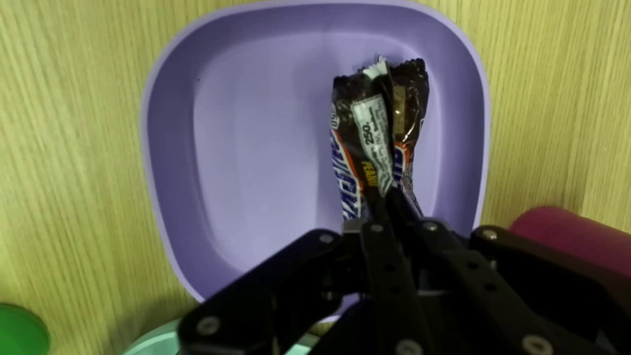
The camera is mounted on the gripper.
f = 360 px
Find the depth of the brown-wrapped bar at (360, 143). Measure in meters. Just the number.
0.168

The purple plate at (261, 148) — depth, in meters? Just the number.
0.216

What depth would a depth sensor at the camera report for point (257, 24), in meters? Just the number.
0.182

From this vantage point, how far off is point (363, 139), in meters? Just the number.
0.168

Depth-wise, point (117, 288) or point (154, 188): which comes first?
point (154, 188)

